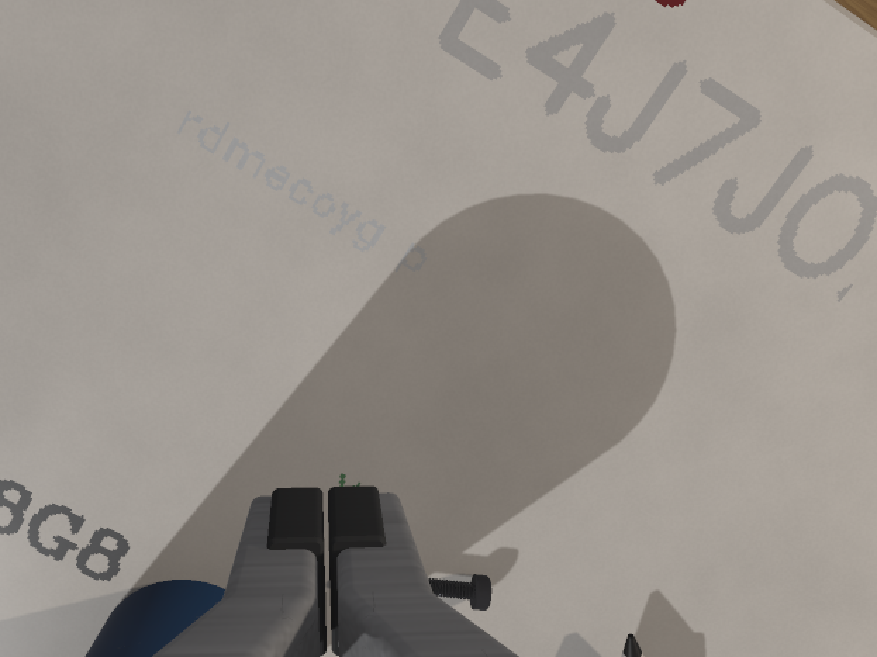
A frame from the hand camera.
<question>Sideways and up-down adjustment to point the claw at the bolt? I need it in millimetres. Leave out the unit. Count right and up as positive.</question>
<answer>[40, -71]</answer>
<question>In the gripper's own coordinates, how far up or down is point x=563, y=552 from its approach axis? I need it in millimetres. Leave out the unit. Positive means up.</question>
<answer>-63</answer>
<question>In the camera on the hand, point x=358, y=239 is how much up or down from the gripper center line? I need it in millimetres. Leave out the unit. Positive means up.</question>
<answer>27</answer>
<question>Sideways, where's point x=563, y=552 compared to the fingertips? I need it in millimetres. Leave out the unit. Use signs: + is right.</question>
<answer>68</answer>
<question>What distance is the bolt from the camera at? I need it in millimetres. Leave out the unit.</question>
<answer>230</answer>
<question>Point x=563, y=552 — how far ahead of the fingertips along the approach axis? I need it in millimetres. Leave out the unit.</question>
<answer>92</answer>
